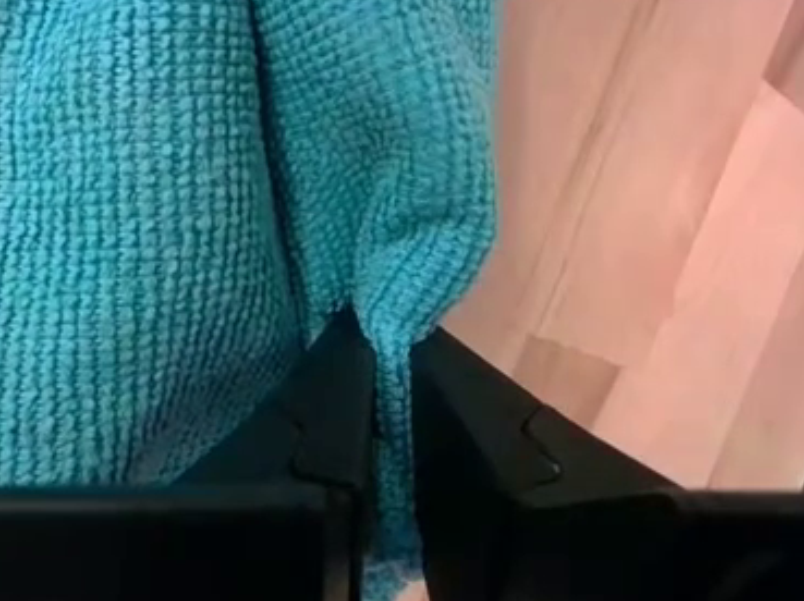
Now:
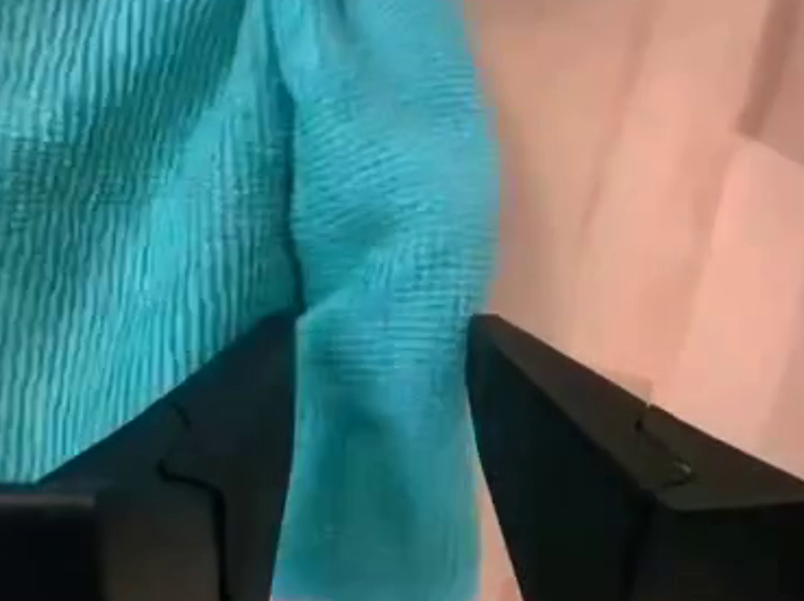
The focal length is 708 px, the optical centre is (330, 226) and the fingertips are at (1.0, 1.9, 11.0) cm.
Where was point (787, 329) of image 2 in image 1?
[770, 318]
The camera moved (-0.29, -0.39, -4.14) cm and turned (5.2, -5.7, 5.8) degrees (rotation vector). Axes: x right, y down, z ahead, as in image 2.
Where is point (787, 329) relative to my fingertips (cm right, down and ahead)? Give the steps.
Same point in image 1: (770, 318)
Lens distortion: small
Corrected for the turn = (770, 318) rotated by (-5.2, 5.7, -5.8) degrees = (893, 340)
Parallax in x = 893 - 787 = 106 px
Pixels from centre = 893 - 330 = 563 px
Depth = (focal length × move right - pixels from centre × move ahead) / parallax = (708 × (-0.29) - 563 × (-4.14)) / 106 = (-205.32 - (-2330.82)) / 106 = 2125.5 / 106 = 20.1 cm
Right of the camera ≈ 13.2 cm
Down from the camera ≈ 2.9 cm
From the fingertips = (right, down, depth) - fingertips = (13.2, 2.9, 20.1) - (1.0, 1.9, 11.0) = (12.2, 1.0, 9.1) cm
Between the fingers? no
